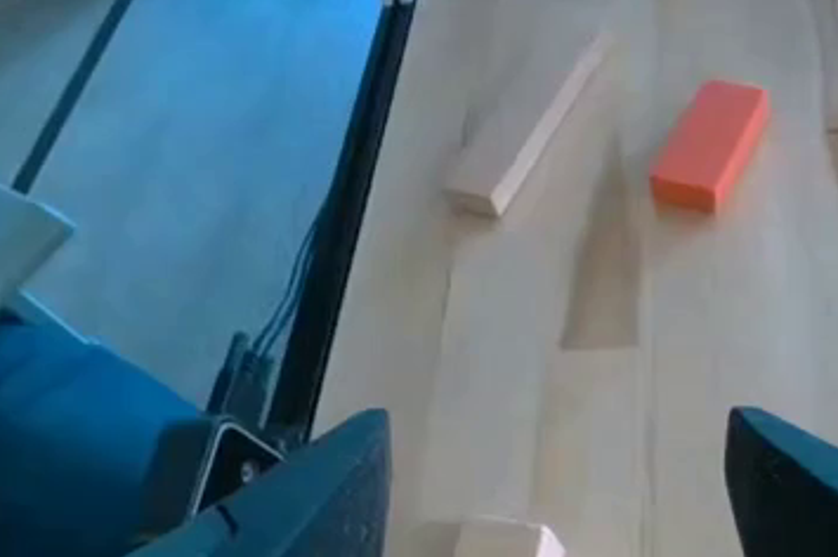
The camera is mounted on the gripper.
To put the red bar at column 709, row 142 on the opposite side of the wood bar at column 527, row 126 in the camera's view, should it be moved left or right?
Left
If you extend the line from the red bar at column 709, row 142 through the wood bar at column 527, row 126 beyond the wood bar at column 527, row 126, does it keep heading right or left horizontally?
Left
